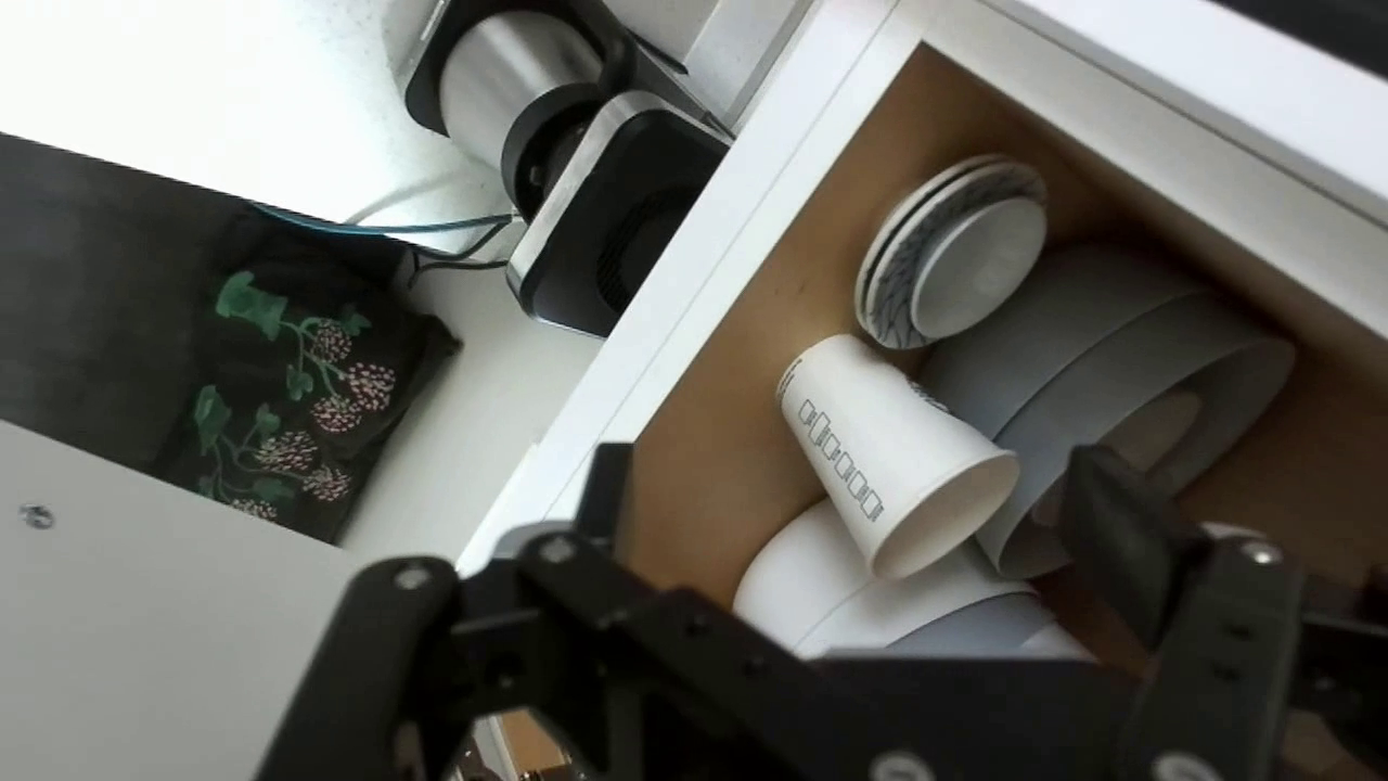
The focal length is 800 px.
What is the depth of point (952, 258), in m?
0.314
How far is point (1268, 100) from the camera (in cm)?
17.6
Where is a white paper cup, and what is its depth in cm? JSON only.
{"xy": [917, 478], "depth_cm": 31.1}
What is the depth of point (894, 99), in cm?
28.6
